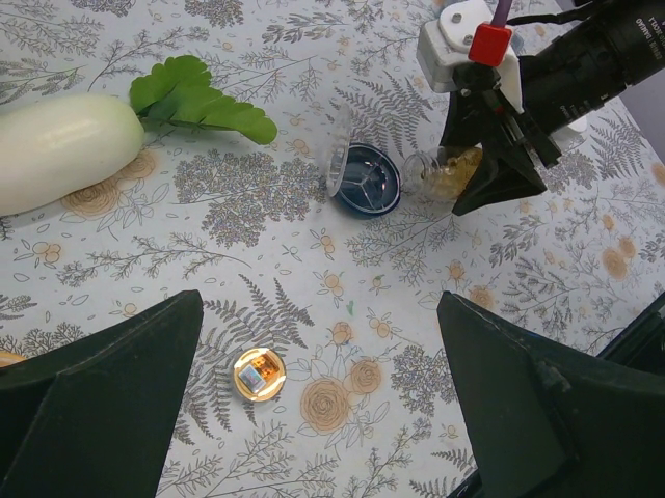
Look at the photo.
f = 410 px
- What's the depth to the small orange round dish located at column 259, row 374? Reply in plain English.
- The small orange round dish located at column 259, row 374 has a depth from the camera of 0.29 m.
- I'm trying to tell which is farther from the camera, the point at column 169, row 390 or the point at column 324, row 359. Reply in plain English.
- Depth comparison of the point at column 169, row 390 and the point at column 324, row 359: the farther is the point at column 324, row 359.
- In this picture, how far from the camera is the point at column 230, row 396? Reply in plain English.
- Along the camera's viewing axis, the point at column 230, row 396 is 0.29 m out.
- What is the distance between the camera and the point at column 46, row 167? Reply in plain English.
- Measured from the camera, the point at column 46, row 167 is 0.25 m away.
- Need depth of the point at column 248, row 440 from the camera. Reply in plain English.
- In this image, the depth of the point at column 248, row 440 is roughly 0.28 m.
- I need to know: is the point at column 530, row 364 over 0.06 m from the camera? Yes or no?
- Yes.
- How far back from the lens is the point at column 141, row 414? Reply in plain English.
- From the viewpoint of this photo, the point at column 141, row 414 is 0.10 m away.
